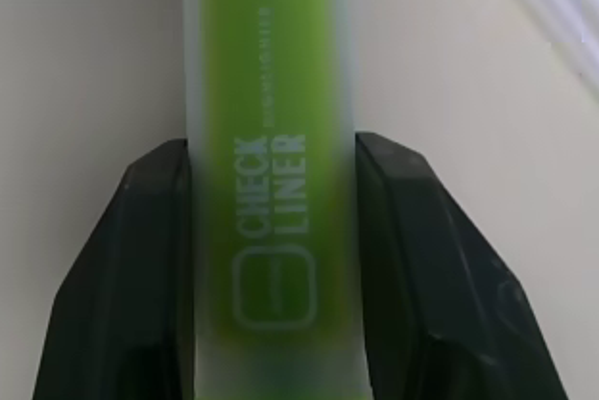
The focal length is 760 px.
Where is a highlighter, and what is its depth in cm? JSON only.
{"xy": [263, 97], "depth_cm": 11.1}
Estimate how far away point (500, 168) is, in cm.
15.9
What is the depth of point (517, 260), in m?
0.158
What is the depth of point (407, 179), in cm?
10.3
